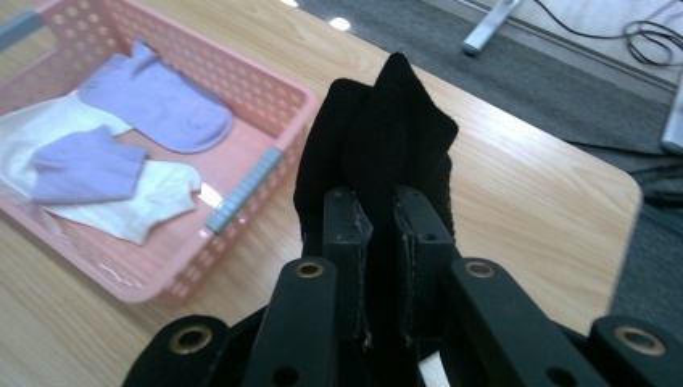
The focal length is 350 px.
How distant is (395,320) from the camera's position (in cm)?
8.7

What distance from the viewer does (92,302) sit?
294mm

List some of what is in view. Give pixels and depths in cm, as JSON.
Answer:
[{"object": "unlabelled black sock", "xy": [379, 137], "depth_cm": 10.1}]

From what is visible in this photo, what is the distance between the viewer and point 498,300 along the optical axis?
0.061m

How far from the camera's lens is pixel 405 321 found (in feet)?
0.263

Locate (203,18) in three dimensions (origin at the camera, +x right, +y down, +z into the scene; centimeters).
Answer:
(-18.2, -23.1, 46.1)

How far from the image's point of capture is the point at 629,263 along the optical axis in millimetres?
948

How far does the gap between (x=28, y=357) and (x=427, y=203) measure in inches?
13.70

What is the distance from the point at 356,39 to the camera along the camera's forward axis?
454mm

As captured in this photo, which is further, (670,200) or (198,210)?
(670,200)

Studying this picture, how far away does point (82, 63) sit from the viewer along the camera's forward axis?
38.9 cm

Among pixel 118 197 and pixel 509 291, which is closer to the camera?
pixel 509 291

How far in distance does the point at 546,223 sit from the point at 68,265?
0.449 metres

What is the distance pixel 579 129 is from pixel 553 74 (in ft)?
0.810

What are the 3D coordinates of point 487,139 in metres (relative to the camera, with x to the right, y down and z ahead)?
(0.163, -0.060, 0.390)

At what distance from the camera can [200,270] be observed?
11.33 inches

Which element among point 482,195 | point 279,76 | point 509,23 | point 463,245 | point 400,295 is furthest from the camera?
point 509,23

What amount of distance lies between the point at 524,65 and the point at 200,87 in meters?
1.291
